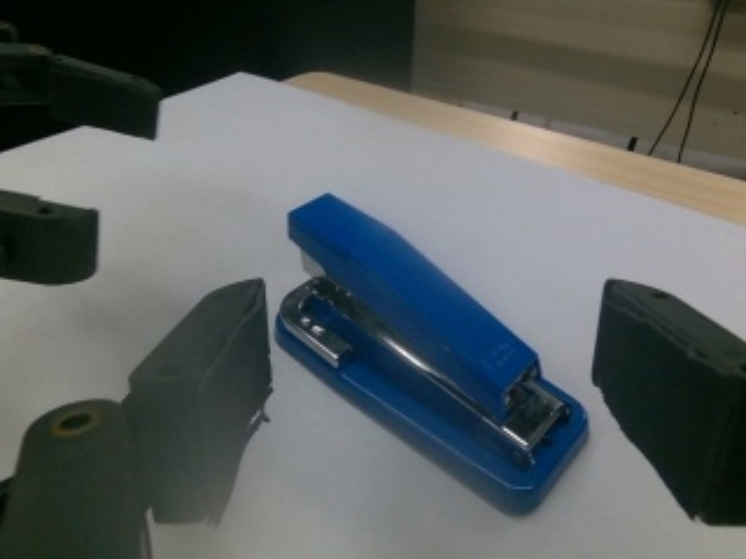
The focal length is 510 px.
Let me know the depth of the blue stapler. I need it in cm.
roughly 19.8 centimetres
Let me know whether the blue stapler exceeds 2.5 centimetres in width. Return a boolean.
true
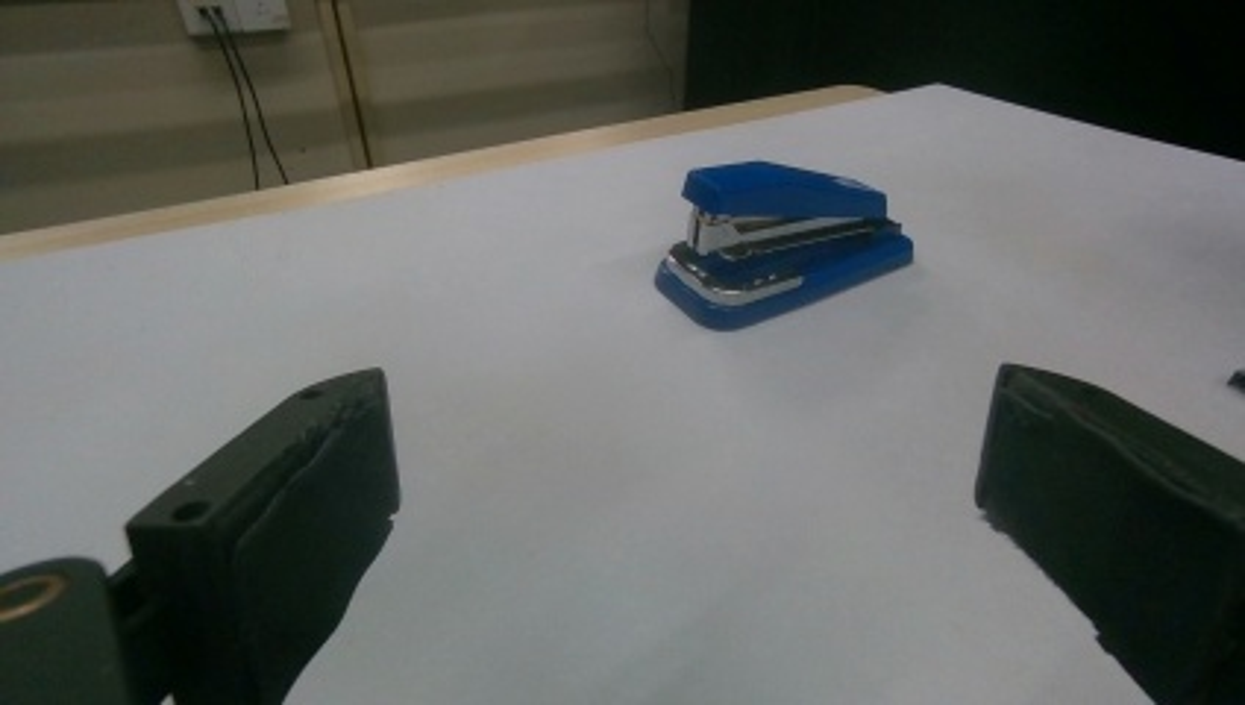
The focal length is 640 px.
Let me know the depth of the blue stapler. I need it in cm.
roughly 29.9 centimetres
